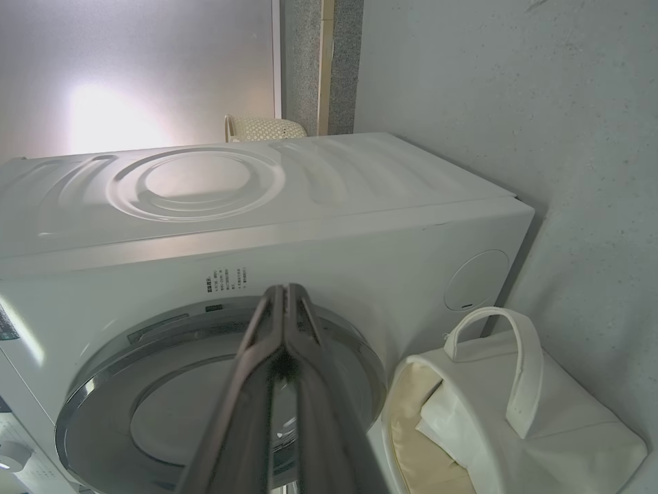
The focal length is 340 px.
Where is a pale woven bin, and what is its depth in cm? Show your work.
Pixel: (243, 127)
Edge pixels: (225, 128), (302, 128)
Span in the image = 302 − 225 = 77 px
Physical span ≈ 23.8 cm
Distance = focal length × physical span ÷ span in the image = 340 × 23.8 ÷ 77 = 105.1 cm
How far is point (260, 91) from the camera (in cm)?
122.6
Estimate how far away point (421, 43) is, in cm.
68.8
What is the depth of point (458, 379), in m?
0.410
